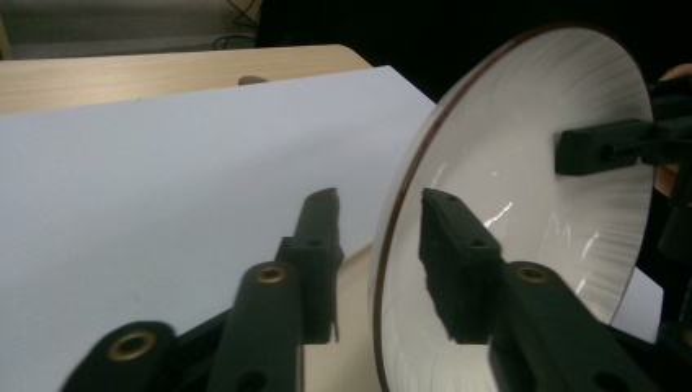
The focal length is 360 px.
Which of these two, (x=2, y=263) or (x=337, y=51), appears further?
(x=337, y=51)

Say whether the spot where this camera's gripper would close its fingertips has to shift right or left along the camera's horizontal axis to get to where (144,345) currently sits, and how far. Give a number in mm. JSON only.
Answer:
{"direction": "left", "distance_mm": 43}

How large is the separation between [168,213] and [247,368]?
0.804ft

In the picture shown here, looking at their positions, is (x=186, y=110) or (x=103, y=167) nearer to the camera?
(x=103, y=167)

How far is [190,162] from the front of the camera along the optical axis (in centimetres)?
30.4

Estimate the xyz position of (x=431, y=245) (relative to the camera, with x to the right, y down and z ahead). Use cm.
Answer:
(2.2, 1.3, 9.0)

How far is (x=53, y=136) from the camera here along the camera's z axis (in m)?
0.271

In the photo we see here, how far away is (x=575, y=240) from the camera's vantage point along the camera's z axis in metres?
0.198

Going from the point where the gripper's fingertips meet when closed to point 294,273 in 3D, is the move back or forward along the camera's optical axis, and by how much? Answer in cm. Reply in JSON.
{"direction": "back", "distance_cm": 4.2}

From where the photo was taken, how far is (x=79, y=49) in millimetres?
1375

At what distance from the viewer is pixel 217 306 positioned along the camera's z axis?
9.10 inches

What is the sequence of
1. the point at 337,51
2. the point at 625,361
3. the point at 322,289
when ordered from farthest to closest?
the point at 337,51 → the point at 322,289 → the point at 625,361

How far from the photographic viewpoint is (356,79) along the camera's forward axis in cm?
52.5

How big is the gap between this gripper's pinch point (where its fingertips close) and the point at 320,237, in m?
0.037

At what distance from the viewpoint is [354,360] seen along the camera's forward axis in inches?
9.38

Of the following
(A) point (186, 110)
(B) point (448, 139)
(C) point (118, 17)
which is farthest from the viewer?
(C) point (118, 17)

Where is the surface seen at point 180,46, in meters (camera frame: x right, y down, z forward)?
(-0.798, -0.717, 1.687)

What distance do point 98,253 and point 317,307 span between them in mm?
213

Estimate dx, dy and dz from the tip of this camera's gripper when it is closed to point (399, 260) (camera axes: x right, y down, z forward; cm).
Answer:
(1.0, 1.7, 1.9)

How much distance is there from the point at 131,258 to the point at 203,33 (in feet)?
5.904

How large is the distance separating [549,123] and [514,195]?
0.037 meters

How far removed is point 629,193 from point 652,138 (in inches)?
1.41

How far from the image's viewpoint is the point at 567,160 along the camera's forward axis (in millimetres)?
171

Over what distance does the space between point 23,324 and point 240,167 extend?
0.181 metres

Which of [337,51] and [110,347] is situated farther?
[337,51]

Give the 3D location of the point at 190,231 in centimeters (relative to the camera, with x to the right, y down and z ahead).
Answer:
(-11.5, 2.6, 26.0)

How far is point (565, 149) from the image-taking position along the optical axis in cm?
16.9
